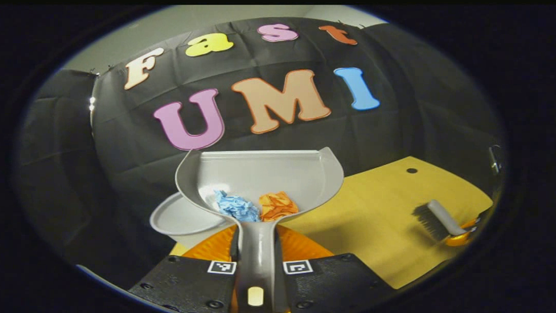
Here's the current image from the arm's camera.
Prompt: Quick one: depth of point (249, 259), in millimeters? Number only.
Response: 96

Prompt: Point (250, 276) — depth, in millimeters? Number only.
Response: 82

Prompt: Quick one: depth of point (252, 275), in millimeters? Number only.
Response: 84

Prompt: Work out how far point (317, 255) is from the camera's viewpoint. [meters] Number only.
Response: 0.086

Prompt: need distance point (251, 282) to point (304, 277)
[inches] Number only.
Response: 1.9

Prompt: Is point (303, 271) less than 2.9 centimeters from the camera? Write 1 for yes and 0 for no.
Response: 0

